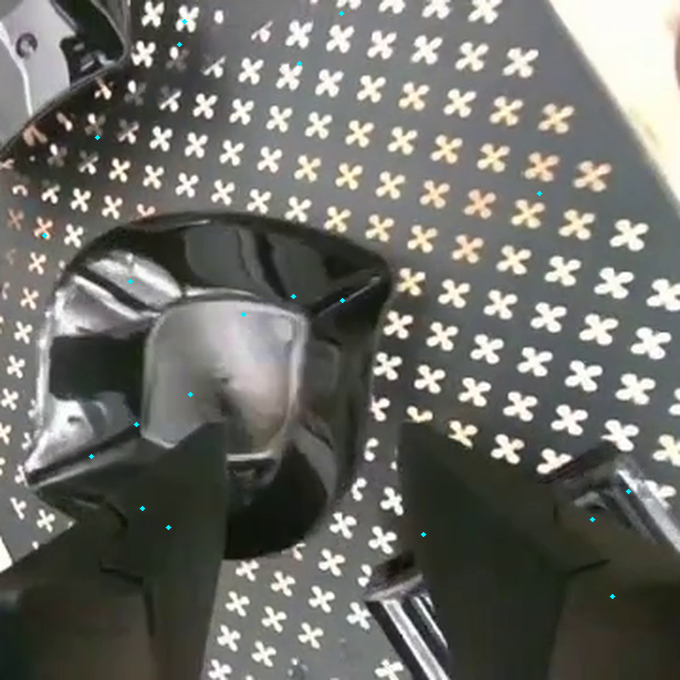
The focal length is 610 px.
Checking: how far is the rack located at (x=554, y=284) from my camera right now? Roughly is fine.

145 millimetres.

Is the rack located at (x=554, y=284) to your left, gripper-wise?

Nope.

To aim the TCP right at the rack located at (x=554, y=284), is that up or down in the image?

Up.

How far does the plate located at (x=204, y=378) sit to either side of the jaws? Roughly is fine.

Left 24 millimetres.

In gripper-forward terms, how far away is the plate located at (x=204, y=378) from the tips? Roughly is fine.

32 millimetres.

